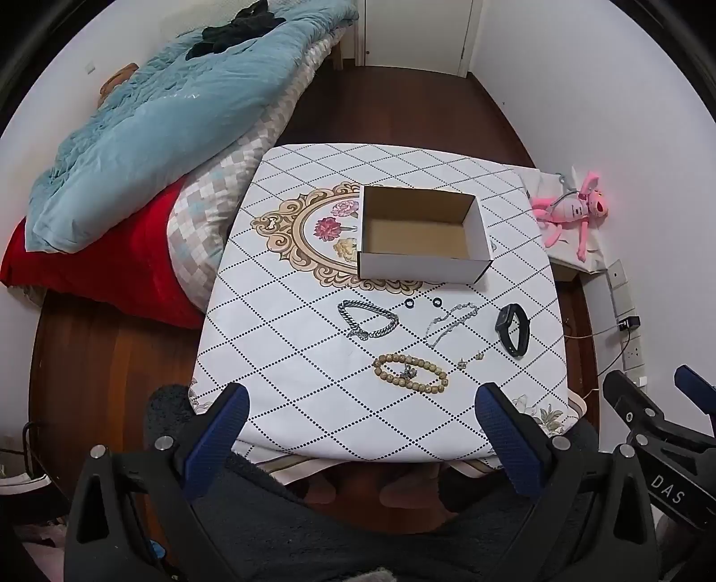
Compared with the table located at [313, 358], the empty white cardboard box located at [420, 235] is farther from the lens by 6.9 cm.
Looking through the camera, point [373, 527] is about 58.1 cm away.
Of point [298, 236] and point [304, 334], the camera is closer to point [304, 334].
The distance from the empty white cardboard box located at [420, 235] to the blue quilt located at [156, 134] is 52.0 cm.
